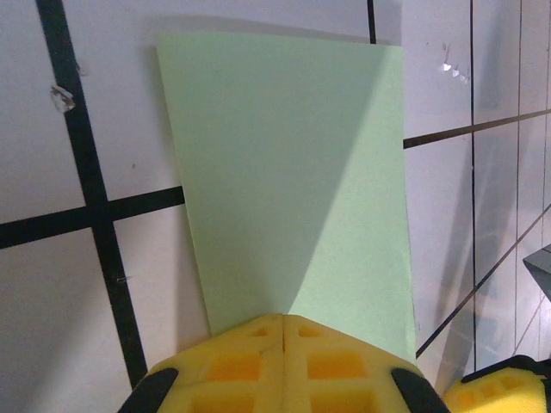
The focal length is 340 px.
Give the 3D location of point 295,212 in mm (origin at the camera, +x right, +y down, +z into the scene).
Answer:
(6, 1, 98)

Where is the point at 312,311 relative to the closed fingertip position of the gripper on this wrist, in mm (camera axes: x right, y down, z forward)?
(11, -2, 13)

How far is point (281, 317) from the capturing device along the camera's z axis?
88 mm

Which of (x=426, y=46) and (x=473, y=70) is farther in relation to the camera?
(x=473, y=70)

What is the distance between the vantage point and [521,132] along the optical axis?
0.26m

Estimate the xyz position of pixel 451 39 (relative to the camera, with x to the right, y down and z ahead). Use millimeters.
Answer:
(87, -83, 164)

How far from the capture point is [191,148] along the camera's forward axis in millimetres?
76

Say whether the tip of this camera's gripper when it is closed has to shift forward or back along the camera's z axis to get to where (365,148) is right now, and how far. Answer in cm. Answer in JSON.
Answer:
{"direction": "forward", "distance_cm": 2.5}

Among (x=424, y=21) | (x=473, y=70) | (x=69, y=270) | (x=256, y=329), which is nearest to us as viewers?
(x=69, y=270)

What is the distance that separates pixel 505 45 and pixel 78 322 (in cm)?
27.9

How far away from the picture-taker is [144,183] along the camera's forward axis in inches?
2.72

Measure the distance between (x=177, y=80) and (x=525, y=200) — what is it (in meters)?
0.32

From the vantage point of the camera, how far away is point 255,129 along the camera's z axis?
0.285 feet

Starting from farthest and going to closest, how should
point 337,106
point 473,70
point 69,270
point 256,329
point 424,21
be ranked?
point 473,70 → point 424,21 → point 337,106 → point 256,329 → point 69,270

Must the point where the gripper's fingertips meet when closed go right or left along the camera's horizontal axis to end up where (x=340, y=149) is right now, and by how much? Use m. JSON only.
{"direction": "right", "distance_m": 0.020}

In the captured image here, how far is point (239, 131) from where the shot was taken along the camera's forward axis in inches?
3.29

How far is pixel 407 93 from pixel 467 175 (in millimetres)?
80

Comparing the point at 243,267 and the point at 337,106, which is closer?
the point at 243,267

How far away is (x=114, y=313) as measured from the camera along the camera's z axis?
0.219 ft

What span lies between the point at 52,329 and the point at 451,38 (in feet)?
0.64

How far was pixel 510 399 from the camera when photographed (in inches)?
6.55

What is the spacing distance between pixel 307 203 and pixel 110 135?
5.7cm

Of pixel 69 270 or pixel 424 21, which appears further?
pixel 424 21

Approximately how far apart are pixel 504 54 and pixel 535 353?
0.32 meters

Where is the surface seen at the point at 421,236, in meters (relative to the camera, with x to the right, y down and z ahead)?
(0.068, 0.013, 0.157)

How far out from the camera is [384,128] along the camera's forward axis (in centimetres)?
12.6

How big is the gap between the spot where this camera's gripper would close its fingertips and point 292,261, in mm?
20
